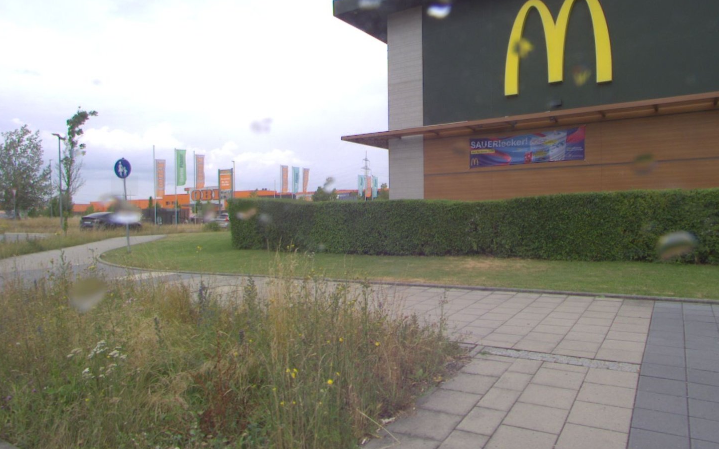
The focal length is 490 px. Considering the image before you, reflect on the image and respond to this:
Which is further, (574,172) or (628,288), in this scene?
(574,172)

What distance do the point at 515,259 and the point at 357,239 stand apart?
4.41 m

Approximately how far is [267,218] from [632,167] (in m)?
11.5

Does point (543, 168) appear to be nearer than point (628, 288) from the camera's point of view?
No

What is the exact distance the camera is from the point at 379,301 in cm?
703

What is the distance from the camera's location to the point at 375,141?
2047 cm

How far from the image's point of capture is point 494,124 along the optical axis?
16.7 metres

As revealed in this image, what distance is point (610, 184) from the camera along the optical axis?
15.1 metres

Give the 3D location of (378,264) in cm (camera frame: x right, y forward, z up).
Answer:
(46, 1128, -88)

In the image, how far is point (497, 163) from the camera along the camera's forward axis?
17.2 m

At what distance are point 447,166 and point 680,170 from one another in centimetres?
747

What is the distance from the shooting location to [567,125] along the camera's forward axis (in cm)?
1575

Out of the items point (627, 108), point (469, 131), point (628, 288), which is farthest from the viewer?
point (469, 131)

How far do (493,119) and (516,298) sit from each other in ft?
35.0

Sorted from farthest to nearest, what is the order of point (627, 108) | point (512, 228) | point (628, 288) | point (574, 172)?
point (574, 172) > point (627, 108) > point (512, 228) > point (628, 288)

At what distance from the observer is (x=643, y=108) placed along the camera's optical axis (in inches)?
553

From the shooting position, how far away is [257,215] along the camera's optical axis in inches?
628

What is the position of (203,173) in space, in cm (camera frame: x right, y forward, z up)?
(-2044, 6531, 637)

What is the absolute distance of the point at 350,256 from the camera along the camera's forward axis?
13.1m

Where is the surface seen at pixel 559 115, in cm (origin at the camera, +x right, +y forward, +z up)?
(623, 1499, 326)

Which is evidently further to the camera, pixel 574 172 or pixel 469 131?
pixel 469 131

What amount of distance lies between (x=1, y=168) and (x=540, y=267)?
207ft

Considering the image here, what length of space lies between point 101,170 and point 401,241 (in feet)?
31.6
